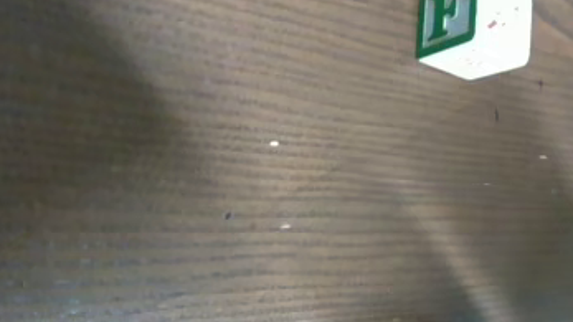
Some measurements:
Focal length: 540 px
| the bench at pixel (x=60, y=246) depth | 5.5 in |
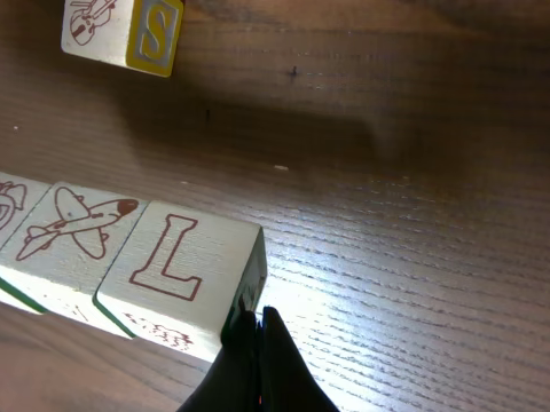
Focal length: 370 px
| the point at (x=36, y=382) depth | 8.4 in |
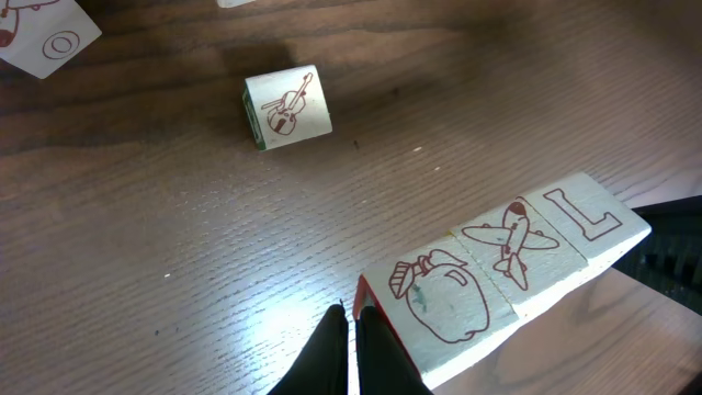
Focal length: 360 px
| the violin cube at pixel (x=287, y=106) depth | 5.9 in |
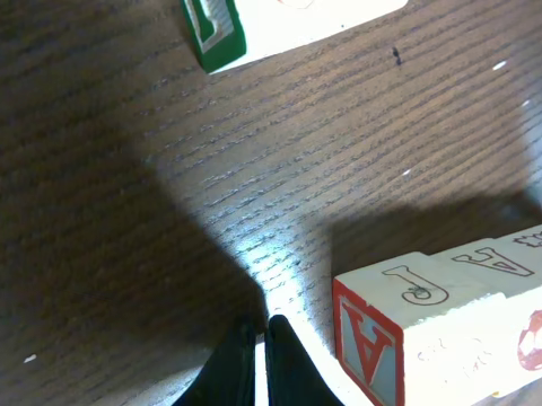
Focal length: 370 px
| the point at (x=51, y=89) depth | 2.7 in |
